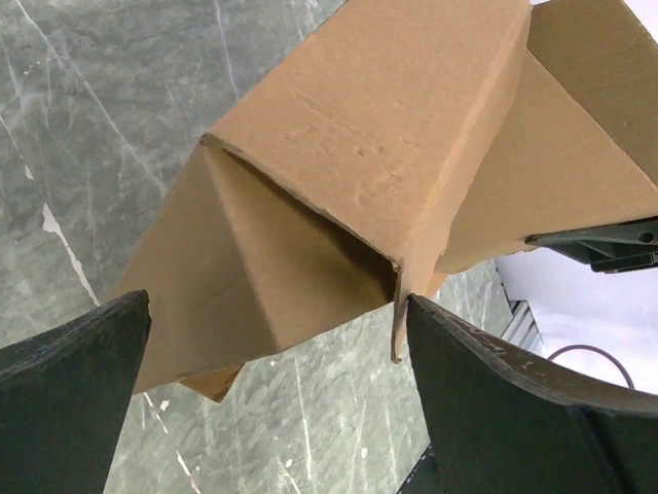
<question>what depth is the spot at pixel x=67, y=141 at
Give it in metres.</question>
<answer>0.319 m.</answer>
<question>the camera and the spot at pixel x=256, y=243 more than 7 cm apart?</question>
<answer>Yes.</answer>
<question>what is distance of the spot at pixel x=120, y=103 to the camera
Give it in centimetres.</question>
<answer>35.3 cm.</answer>
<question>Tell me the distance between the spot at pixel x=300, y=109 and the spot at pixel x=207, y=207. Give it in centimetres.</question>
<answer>4.3 cm.</answer>
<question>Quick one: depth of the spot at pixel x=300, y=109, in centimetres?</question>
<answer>14.0 cm.</answer>
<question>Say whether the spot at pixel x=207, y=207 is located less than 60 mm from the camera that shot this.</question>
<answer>No.</answer>
